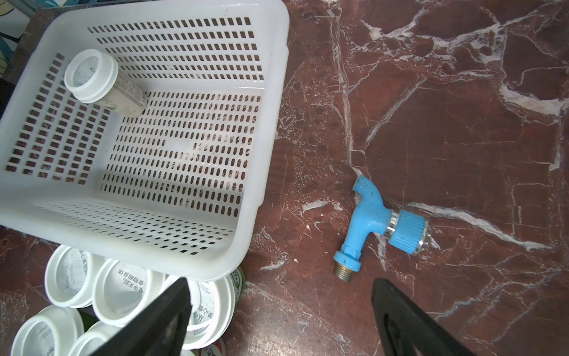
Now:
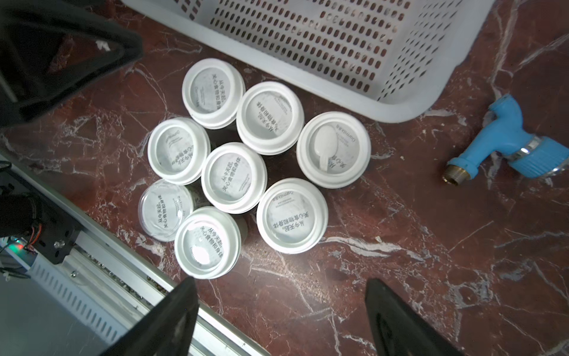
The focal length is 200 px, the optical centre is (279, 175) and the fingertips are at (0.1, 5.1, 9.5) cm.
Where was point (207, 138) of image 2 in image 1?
[79, 321]
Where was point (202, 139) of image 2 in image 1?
[69, 326]
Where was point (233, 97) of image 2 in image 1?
[90, 274]
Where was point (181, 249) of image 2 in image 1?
out of view
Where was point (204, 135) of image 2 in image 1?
[73, 319]
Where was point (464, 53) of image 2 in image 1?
[259, 196]
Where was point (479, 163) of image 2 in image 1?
[360, 251]
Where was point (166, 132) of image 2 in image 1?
[36, 328]
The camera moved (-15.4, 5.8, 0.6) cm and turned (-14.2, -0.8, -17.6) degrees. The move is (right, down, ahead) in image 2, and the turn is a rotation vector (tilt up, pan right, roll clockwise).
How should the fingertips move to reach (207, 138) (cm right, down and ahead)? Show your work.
Match in image 1: (79, 321)
Lens distortion: small
With the camera's turn undone = (79, 321) rotated by (14.2, 0.8, 17.6) degrees = (80, 199)
Shift in x = 80 - 207 = -127 px
Pixels from centre = 80 - 279 = -199 px
Depth = (focal length · move right - pixels from centre · move ahead) / shift = (200 · (-15.4) - (-199) · 0.6) / (-127) = (-3080 - (-119.4)) / (-127) = -2960.6 / (-127) = 23.3 cm
Right of the camera ≈ -8.4 cm
Down from the camera ≈ -3.9 cm
From the fingertips = (right, down, depth) - fingertips = (-8.4, -3.9, 23.3) - (0.1, 5.1, 9.5) = (-8.5, -9.0, 13.8) cm
Between the fingers? no
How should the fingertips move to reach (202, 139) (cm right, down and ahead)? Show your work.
Match in image 1: (69, 326)
Lens distortion: small
With the camera's turn undone = (69, 326) rotated by (14.2, 0.8, 17.6) degrees = (71, 200)
Shift in x = 71 - 202 = -131 px
Pixels from centre = 71 - 279 = -208 px
Depth = (focal length · move right - pixels from centre · move ahead) / shift = (200 · (-15.4) - (-208) · 0.6) / (-131) = (-3080 - (-124.8)) / (-131) = -2955.2 / (-131) = 22.6 cm
Right of the camera ≈ -8.7 cm
Down from the camera ≈ -3.7 cm
From the fingertips = (right, down, depth) - fingertips = (-8.7, -3.7, 22.6) - (0.1, 5.1, 9.5) = (-8.8, -8.8, 13.1) cm
Between the fingers? no
